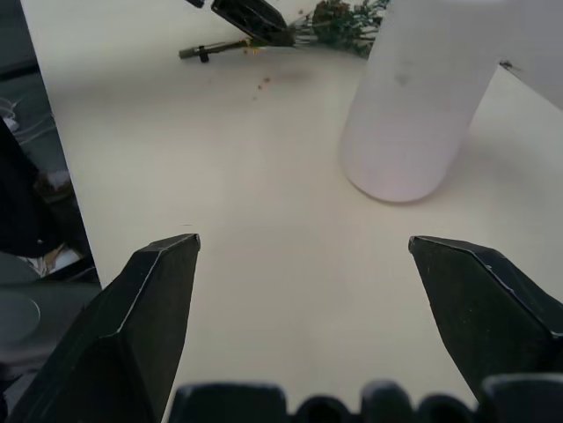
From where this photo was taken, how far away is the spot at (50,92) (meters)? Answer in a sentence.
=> Looking through the camera, the spot at (50,92) is about 0.313 meters away.
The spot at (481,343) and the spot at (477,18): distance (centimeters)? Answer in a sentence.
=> The vector from the spot at (481,343) to the spot at (477,18) has a length of 14.4 centimeters.
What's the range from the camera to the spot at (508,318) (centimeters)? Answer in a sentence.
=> The spot at (508,318) appears at a camera distance of 6.4 centimeters.
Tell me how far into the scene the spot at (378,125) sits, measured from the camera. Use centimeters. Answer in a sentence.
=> Seen from the camera, the spot at (378,125) lies at a depth of 21.3 centimeters.
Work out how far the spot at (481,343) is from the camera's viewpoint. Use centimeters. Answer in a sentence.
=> The spot at (481,343) lies at roughly 7.1 centimeters from the camera.
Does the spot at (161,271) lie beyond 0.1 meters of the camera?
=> no
